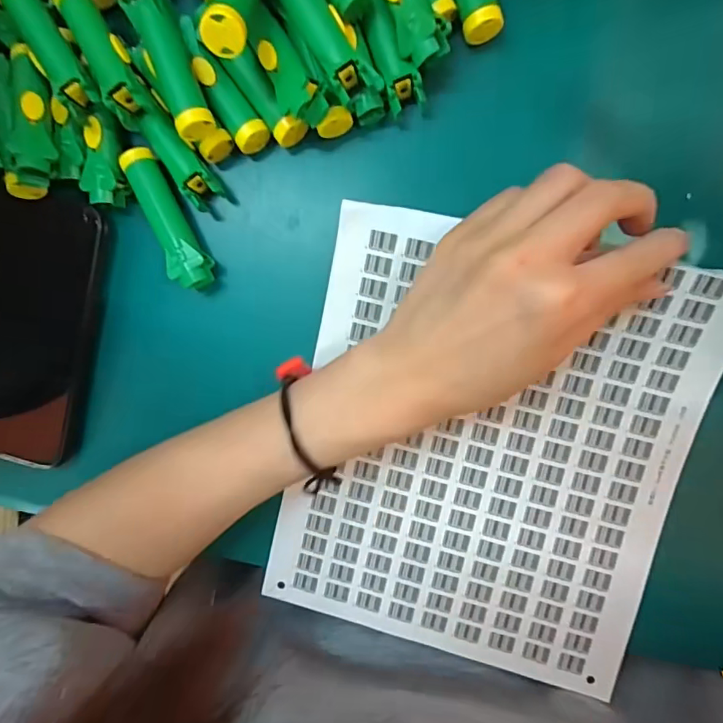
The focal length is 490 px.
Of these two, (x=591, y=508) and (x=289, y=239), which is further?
(x=289, y=239)

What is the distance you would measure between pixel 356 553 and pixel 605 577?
0.461 ft

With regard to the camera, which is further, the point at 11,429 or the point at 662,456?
the point at 11,429

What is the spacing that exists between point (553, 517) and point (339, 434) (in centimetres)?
14.0

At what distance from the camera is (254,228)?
0.319 meters

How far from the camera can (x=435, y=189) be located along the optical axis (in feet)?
0.999

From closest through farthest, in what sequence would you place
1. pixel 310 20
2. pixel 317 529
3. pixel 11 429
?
pixel 310 20, pixel 317 529, pixel 11 429

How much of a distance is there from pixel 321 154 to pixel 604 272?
6.91 inches

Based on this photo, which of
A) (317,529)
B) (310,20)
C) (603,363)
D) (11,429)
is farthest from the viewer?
(11,429)

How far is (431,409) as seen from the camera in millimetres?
223

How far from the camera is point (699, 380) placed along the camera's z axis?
258mm

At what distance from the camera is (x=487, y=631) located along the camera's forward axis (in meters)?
0.288

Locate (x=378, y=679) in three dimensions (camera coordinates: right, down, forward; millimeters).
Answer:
(9, 178, 274)

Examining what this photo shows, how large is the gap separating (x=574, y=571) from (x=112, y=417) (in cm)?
30.1

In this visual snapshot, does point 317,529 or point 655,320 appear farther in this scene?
point 317,529

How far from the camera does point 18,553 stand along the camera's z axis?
0.765 ft

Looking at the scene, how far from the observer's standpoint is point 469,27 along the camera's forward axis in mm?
248

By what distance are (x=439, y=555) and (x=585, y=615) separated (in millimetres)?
88

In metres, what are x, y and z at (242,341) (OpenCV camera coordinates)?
(-0.089, -0.015, 0.365)

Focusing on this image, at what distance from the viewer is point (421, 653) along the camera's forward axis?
311 mm

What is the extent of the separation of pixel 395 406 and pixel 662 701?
0.776 feet

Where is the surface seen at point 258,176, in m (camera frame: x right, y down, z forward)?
(-0.063, -0.113, 0.299)

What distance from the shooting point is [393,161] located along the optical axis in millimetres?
295
